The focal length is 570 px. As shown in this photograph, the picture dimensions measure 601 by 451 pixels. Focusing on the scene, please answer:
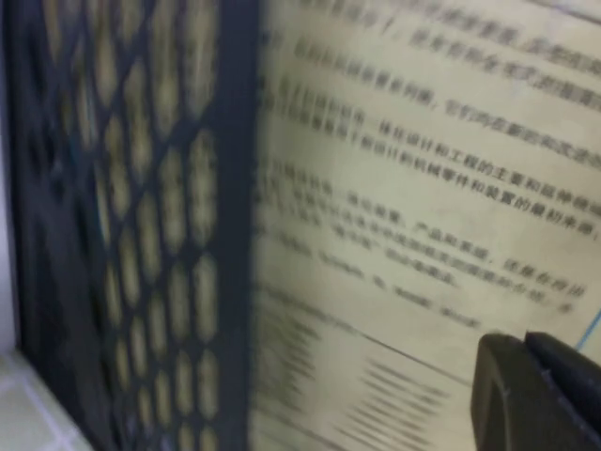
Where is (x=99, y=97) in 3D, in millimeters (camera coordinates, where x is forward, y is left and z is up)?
(180, 64, 42)

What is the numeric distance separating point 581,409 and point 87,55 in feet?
0.529

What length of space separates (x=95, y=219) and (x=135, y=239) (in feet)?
0.079

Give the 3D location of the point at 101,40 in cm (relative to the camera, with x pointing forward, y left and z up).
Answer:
(16.8, 5.9, 5.6)

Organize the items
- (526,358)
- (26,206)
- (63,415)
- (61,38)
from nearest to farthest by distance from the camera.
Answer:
(526,358)
(61,38)
(26,206)
(63,415)

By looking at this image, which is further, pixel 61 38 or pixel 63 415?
pixel 63 415

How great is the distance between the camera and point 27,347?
12.33 inches

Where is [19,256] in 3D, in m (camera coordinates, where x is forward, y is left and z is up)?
(0.274, 0.134, -0.012)

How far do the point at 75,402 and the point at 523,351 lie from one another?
25.3 cm

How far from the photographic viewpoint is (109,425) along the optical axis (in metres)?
0.274

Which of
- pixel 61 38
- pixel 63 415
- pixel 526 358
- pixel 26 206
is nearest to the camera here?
pixel 526 358

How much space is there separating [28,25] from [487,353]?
0.177 metres

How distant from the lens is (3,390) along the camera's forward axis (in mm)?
308

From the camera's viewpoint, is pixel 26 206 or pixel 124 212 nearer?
pixel 124 212

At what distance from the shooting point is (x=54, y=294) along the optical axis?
0.260 m

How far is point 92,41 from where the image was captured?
0.172 metres

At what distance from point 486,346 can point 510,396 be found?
2.1 centimetres

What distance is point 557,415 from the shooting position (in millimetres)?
83

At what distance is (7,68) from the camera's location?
212 mm

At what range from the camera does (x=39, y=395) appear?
31.2 cm

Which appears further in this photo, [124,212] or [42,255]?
[42,255]

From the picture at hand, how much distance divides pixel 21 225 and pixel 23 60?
0.085m

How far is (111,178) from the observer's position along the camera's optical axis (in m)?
0.193
